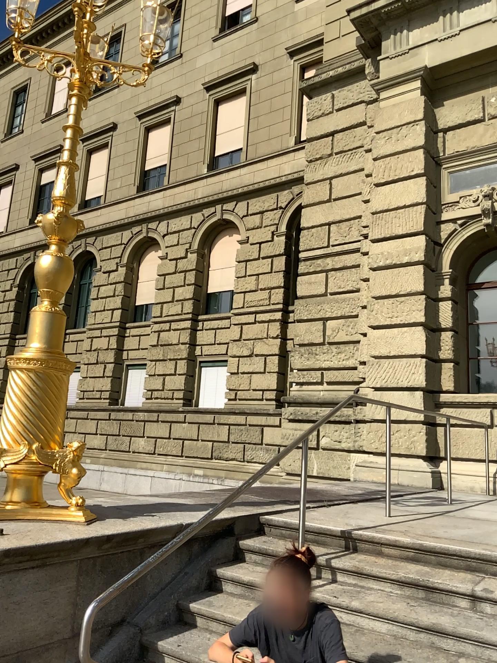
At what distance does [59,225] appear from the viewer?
145 inches

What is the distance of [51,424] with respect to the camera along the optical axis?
348 cm

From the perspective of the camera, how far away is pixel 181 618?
346cm

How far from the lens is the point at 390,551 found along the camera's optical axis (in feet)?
12.2

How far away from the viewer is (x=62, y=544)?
294 centimetres

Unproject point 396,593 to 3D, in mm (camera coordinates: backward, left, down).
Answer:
(-3238, -872, 1576)

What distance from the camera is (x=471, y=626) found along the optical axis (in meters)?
2.86

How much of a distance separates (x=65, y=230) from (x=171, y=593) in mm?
2439

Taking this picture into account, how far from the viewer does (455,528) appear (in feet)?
13.4

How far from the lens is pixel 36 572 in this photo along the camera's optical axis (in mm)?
2846

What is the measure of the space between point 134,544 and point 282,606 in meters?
1.44

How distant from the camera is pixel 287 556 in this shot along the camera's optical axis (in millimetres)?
2273

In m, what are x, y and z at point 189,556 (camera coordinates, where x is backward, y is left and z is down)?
(-3.80, 0.40, 1.60)

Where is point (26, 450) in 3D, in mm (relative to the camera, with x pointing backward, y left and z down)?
(-3352, 1347, 767)
